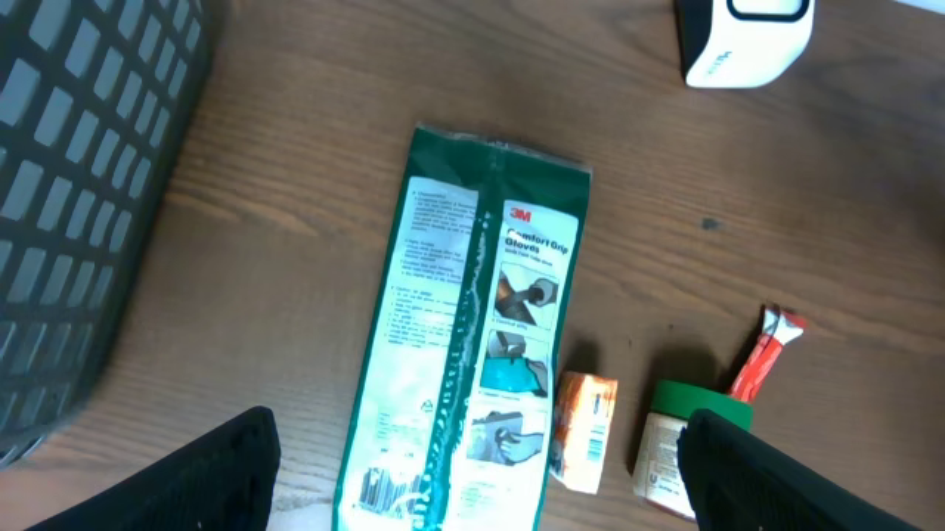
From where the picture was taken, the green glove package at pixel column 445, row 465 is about 0.311 metres away.
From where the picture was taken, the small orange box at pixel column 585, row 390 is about 0.323 metres away.
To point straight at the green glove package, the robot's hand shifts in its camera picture down.
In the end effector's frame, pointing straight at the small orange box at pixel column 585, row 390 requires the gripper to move down.
